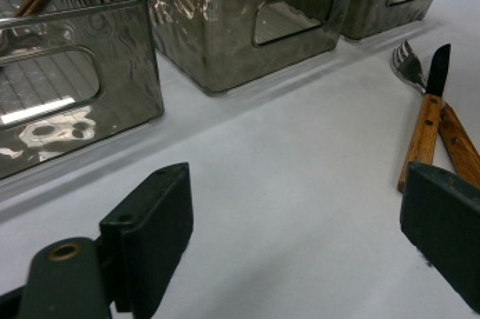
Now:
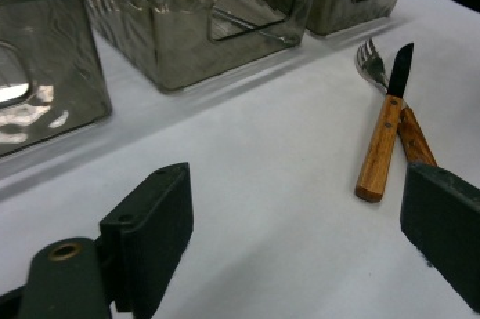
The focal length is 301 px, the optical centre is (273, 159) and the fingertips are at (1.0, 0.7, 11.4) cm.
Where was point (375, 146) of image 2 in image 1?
[416, 143]
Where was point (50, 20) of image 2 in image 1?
[121, 27]
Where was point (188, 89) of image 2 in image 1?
[232, 91]
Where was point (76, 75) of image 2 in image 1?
[137, 78]
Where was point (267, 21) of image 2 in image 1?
[303, 28]
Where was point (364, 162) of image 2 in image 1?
[406, 158]
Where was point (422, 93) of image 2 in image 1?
[462, 93]
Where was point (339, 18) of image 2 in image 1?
[373, 23]
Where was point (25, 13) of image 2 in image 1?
[102, 21]
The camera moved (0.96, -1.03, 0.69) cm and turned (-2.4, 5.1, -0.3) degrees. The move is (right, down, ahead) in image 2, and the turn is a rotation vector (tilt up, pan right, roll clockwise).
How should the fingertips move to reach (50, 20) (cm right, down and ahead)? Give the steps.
Match in image 1: (121, 27)
Lens distortion: small
With the camera's turn undone = (121, 27) rotated by (2.4, -5.1, 0.3) degrees = (83, 3)
Shift in x = 83 - 50 = 33 px
Pixels from centre = 83 - 273 = -190 px
Depth = (focal length * move right - pixels from centre * move ahead) / shift = (301 * 0.96 - (-190) * 0.69) / 33 = (288.96 - (-131.1)) / 33 = 420.06 / 33 = 12.7 cm
Right of the camera = (x - centre x) * depth / focal length = (50 - 273) * 12.7 / 301 = -9.4 cm
Down from the camera = (y - centre y) * depth / focal length = (20 - 159) * 12.7 / 301 = -5.9 cm
Offset = (right, down, depth) - fingertips = (-9.4, -5.9, 12.7) - (1.0, 0.7, 11.4) = (-10.4, -6.6, 1.3) cm
Would closing now pinch that exact spot? no
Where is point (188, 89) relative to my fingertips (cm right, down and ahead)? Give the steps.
Match in image 1: (232, 91)
Lens distortion: small
With the camera's turn undone = (232, 91) rotated by (2.4, -5.1, 0.3) degrees = (204, 76)
Shift in x = 204 - 188 = 16 px
Pixels from centre = 204 - 273 = -69 px
Depth = (focal length * move right - pixels from centre * move ahead) / shift = (301 * 0.96 - (-69) * 0.69) / 16 = (288.96 - (-47.61)) / 16 = 336.57 / 16 = 21.0 cm
Right of the camera = (x - centre x) * depth / focal length = (188 - 273) * 21.0 / 301 = -5.9 cm
Down from the camera = (y - centre y) * depth / focal length = (89 - 159) * 21.0 / 301 = -4.9 cm
Offset = (right, down, depth) - fingertips = (-5.9, -4.9, 21.0) - (1.0, 0.7, 11.4) = (-6.9, -5.6, 9.6) cm
Would closing now pinch that exact spot? no
